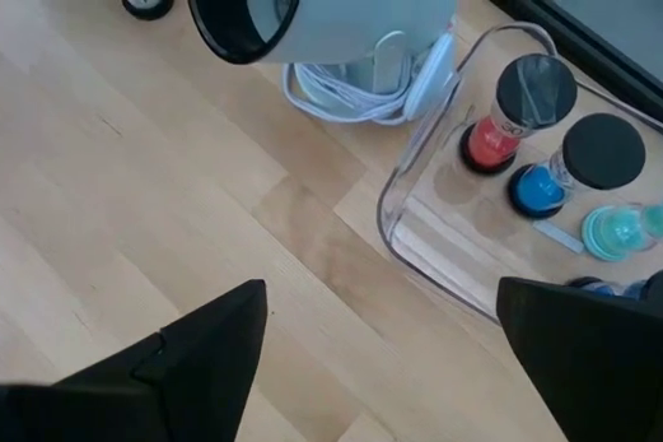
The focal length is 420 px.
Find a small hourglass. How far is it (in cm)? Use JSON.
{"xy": [597, 163], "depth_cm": 24.1}
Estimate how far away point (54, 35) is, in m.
0.372
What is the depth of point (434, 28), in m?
0.274
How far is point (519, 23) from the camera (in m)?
0.353
